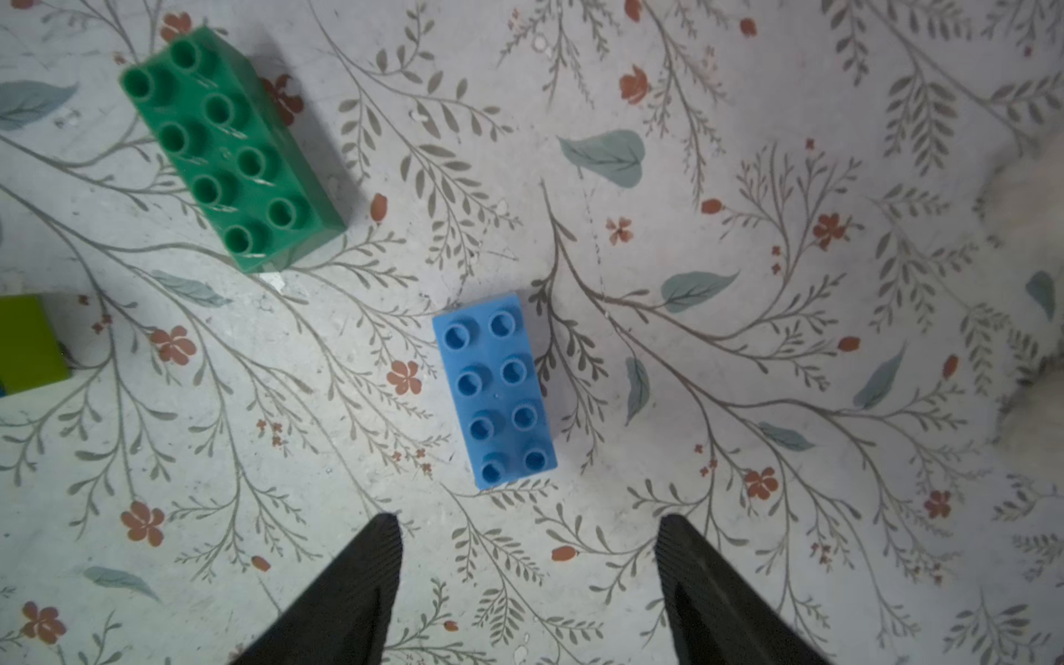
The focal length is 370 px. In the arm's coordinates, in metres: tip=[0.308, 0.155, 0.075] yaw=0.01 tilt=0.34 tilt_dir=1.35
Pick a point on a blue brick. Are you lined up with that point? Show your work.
Blue brick: at (495, 392)
Going straight down, the gripper lands at: (520, 455)
Offset right in the image: about -0.009 m
Offset up in the image: about 0.023 m
Image right, in the arm's axes = (cos(yaw), sin(yaw)) = (cos(0.01), sin(0.01)) = (1.000, 0.010)
Image up, in the arm's axes = (-sin(yaw), cos(yaw)) = (-0.010, 1.000)
Move = offset right * image right + offset up * image up = -0.009 * (1.000, 0.010) + 0.023 * (-0.010, 1.000) = (-0.009, 0.023) m
New position = tip + move = (0.308, 0.155) + (-0.009, 0.023) = (0.299, 0.178) m
Length of the move = sqrt((-0.009)^2 + 0.023^2) = 0.025 m
Lined up (within 0.02 m)? 0.025 >= 0.02, so no
